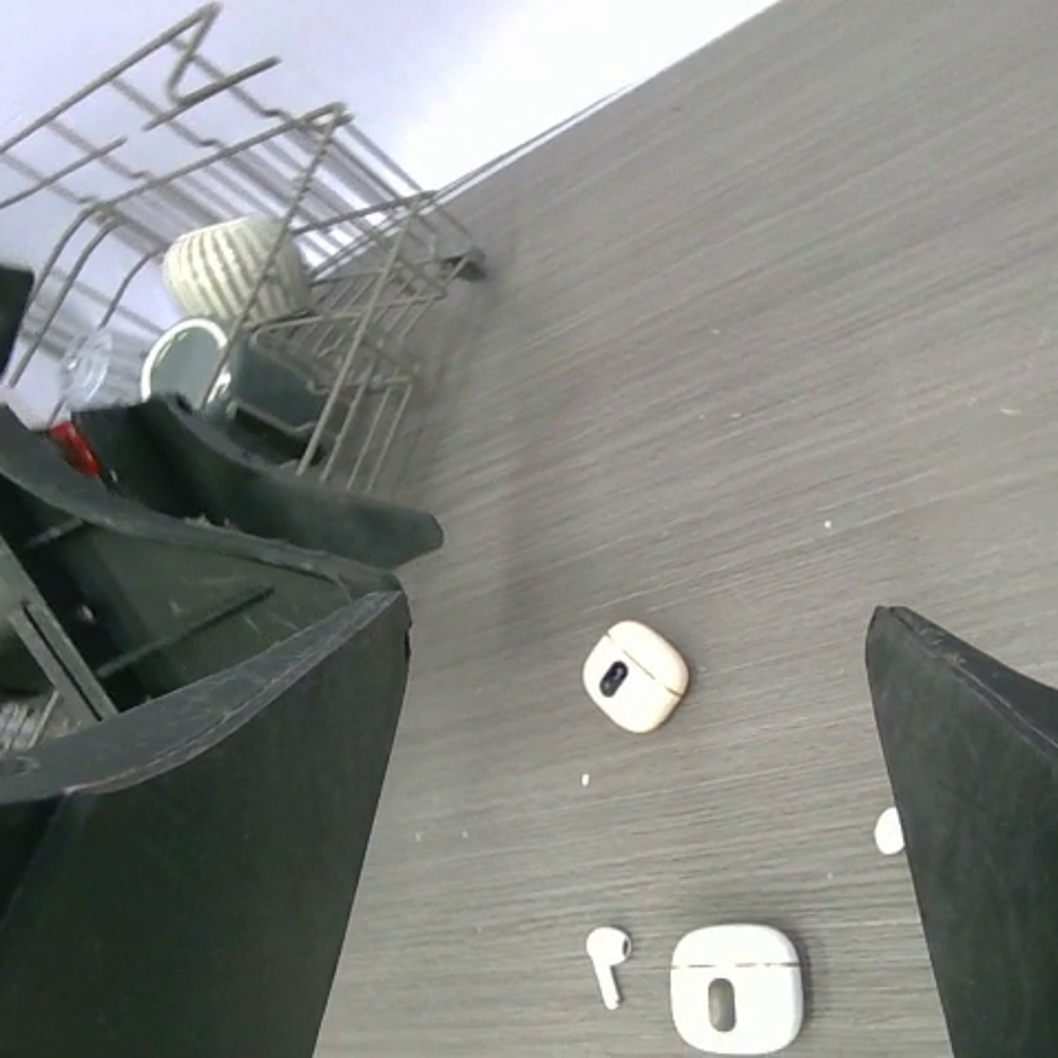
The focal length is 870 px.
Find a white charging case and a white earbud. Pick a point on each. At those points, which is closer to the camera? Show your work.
White charging case: pixel (738, 979), depth ≈ 32.8 cm
White earbud: pixel (609, 946), depth ≈ 37.8 cm
Depths: 32.8 < 37.8
Closer to the camera: white charging case
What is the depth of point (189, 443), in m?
0.328
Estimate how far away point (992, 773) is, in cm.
9.6
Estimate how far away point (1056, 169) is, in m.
0.425
